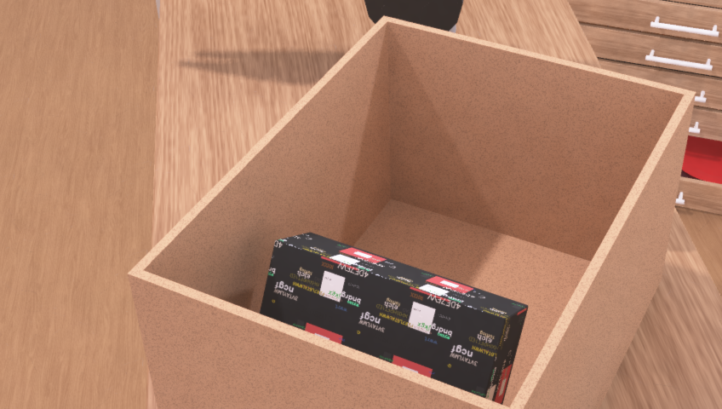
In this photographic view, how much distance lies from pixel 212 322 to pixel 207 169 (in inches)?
19.38

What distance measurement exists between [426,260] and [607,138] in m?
0.22

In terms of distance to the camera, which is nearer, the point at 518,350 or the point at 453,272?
the point at 518,350

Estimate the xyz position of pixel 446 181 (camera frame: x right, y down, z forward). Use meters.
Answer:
(0.087, -0.023, 1.162)

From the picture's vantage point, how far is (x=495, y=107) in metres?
1.07

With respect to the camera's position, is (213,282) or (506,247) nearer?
(213,282)

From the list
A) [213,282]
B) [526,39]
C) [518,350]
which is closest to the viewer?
[213,282]

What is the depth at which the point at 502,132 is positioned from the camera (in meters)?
1.09

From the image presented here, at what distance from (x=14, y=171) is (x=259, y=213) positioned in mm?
1949

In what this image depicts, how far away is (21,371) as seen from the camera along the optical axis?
7.381 feet

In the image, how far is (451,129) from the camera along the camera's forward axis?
1.12 m

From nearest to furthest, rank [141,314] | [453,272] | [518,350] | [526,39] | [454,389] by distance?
[454,389]
[141,314]
[518,350]
[453,272]
[526,39]

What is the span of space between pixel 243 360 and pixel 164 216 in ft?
1.42

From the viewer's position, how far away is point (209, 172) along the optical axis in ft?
4.17

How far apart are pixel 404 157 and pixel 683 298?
12.14 inches

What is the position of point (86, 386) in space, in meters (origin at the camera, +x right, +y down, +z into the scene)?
(-0.534, 0.353, 2.215)

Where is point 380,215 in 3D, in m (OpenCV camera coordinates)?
(0.020, 0.011, 1.196)

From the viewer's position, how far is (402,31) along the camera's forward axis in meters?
1.08

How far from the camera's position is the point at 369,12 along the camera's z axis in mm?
1268

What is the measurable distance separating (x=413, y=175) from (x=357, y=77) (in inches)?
6.50

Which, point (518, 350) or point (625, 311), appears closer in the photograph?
point (625, 311)

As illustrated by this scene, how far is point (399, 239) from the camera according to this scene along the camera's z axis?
1.17m

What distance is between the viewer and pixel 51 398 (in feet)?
7.20
